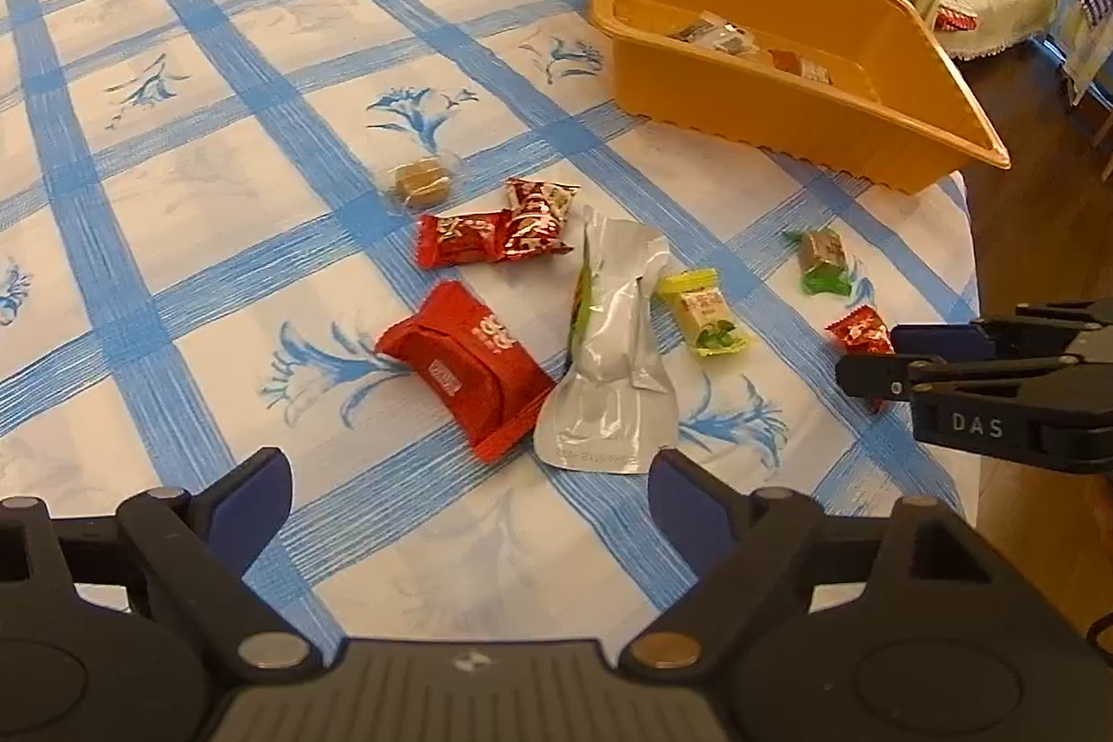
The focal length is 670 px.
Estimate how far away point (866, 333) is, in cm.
27.1
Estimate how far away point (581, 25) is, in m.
0.43
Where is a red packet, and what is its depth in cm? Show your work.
Pixel: (455, 340)
Edge pixels: (417, 312), (528, 430)
Span in pixels = √((528 - 417)² + (430 - 312)²) = 162 px
True span ≈ 5.9 cm
Distance = focal length × true span / span in pixels = 670 × 5.9 / 162 = 24.4 cm
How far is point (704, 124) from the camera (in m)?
0.36
